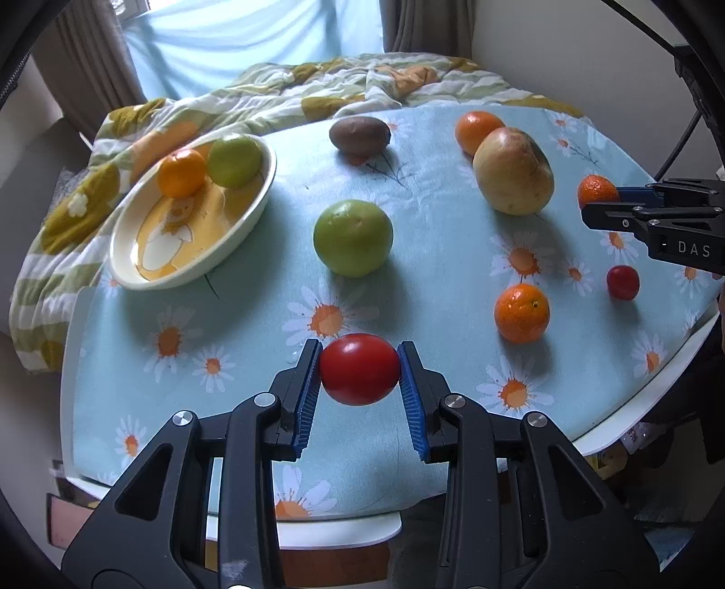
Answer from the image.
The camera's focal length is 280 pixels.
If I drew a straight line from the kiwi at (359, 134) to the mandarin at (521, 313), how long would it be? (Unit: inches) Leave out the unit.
8.3
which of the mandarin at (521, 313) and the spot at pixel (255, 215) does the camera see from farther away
spot at pixel (255, 215)
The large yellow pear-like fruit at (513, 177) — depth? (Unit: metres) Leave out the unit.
0.167
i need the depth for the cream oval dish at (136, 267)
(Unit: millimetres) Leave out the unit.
208
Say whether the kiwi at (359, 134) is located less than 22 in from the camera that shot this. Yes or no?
yes
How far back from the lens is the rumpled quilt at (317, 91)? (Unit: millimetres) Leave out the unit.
793
